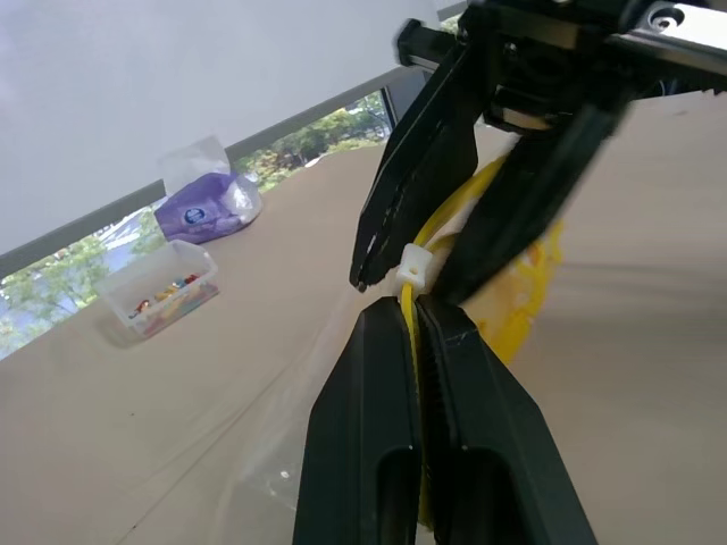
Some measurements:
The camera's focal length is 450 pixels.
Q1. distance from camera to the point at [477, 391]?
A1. Depth: 65 millimeters.

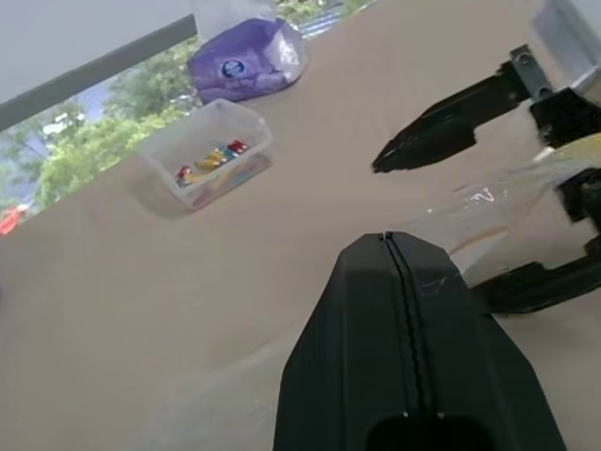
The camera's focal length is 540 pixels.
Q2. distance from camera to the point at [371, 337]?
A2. Depth: 64 millimeters.

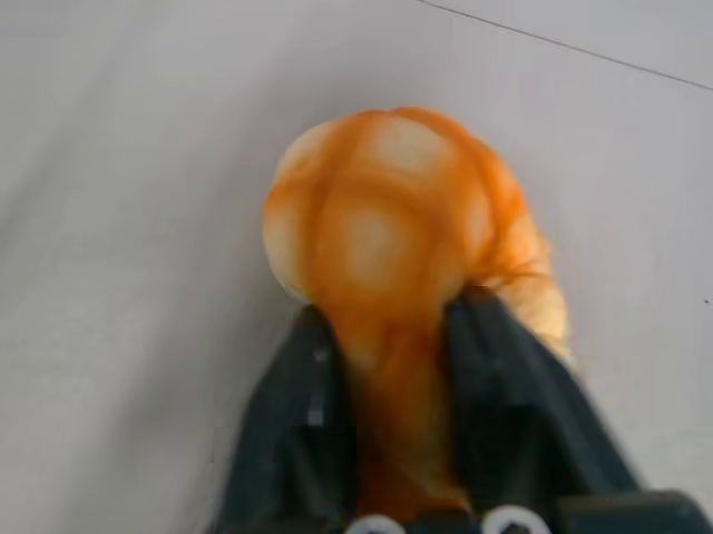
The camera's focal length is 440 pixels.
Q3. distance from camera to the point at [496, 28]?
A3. Depth: 170 millimeters.

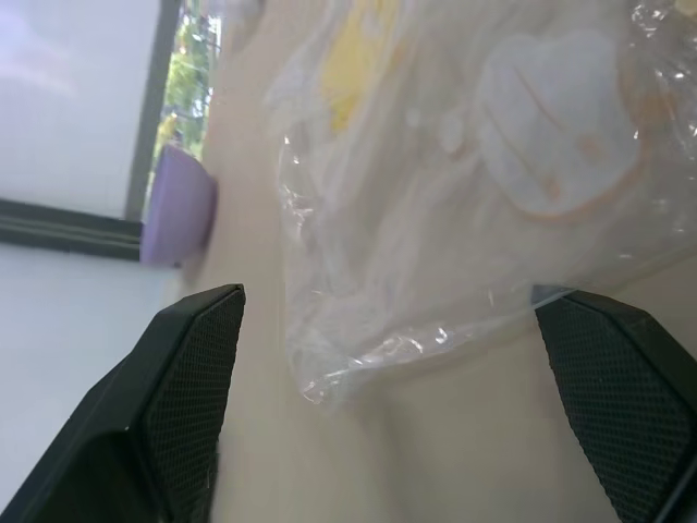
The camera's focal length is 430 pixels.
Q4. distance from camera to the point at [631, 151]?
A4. Depth: 84 millimeters.

